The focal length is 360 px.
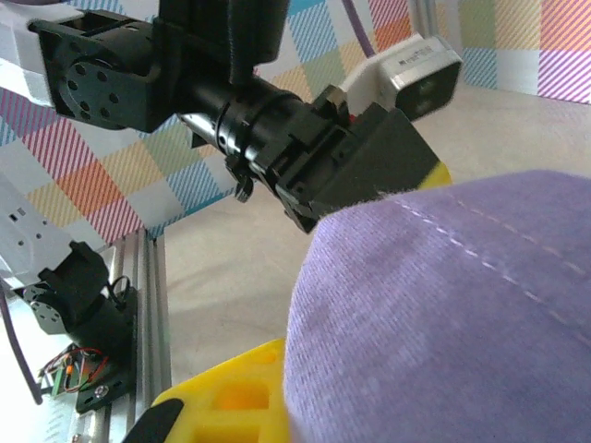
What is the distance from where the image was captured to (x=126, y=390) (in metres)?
0.410

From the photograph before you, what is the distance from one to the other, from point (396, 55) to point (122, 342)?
1.494 feet

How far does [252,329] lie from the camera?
0.423 metres

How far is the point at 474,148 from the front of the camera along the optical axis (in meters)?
0.564

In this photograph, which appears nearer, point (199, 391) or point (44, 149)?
point (199, 391)

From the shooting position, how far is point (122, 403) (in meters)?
0.401

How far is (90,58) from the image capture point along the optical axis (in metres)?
0.208

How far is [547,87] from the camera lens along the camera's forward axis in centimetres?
60.2

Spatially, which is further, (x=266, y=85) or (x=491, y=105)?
(x=491, y=105)

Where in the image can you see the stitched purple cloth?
(443,324)

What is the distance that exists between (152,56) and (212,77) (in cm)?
3.6

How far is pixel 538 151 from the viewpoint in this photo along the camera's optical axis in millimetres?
501

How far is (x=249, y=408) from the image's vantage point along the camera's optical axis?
74 mm

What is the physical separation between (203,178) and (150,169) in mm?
106

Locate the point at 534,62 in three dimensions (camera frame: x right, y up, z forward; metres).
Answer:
(0.407, 0.269, 0.602)

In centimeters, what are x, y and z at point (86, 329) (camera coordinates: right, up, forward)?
(-24.6, -12.8, 43.2)

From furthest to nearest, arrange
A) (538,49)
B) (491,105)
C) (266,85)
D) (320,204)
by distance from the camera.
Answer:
(491,105) → (538,49) → (266,85) → (320,204)

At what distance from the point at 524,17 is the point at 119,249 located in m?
0.824
